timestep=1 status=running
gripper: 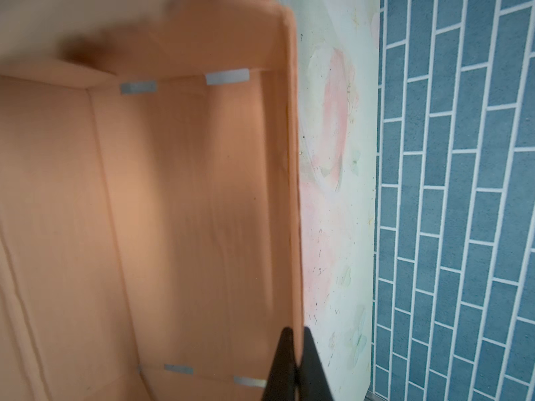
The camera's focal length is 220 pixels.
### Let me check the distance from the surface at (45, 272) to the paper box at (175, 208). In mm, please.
Roughly 66 millimeters

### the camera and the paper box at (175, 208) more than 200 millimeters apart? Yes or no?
No

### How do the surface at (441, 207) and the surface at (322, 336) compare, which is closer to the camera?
The surface at (322, 336)

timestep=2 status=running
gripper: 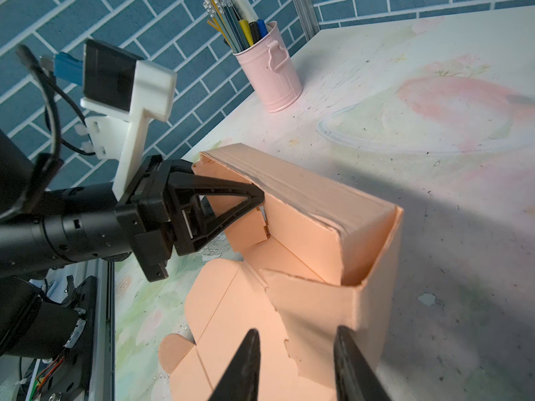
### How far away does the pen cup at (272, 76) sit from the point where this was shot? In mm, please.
Roughly 436 millimeters

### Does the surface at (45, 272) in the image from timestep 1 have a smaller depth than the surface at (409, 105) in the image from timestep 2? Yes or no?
Yes

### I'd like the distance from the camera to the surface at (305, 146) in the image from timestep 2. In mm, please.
Roughly 364 millimeters

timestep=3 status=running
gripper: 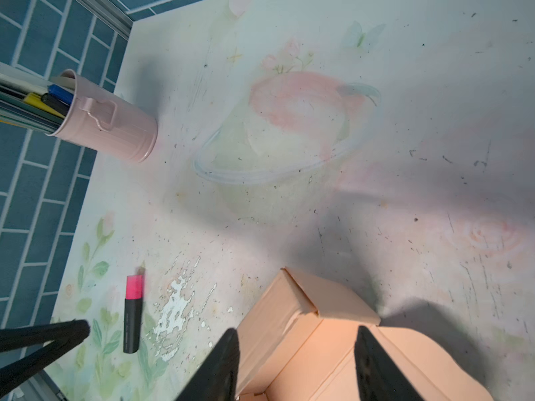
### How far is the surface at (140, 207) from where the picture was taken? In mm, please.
Roughly 426 millimeters

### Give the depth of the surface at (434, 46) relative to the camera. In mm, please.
Roughly 228 millimeters

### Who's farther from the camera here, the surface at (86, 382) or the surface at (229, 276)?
The surface at (86, 382)

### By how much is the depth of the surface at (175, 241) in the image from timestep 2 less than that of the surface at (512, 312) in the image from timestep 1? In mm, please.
175 millimeters

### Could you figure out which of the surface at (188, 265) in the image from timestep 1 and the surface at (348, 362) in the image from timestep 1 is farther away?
The surface at (348, 362) in the image from timestep 1

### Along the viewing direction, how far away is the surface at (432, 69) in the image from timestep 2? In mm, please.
Roughly 317 millimeters

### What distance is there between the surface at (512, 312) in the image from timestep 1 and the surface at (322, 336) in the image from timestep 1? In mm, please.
Roughly 369 millimeters

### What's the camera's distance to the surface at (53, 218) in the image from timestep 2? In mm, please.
Roughly 177 millimeters

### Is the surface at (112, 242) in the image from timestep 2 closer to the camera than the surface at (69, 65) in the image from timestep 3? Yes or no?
Yes

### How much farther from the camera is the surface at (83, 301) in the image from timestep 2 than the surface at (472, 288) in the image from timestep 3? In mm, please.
233 millimeters

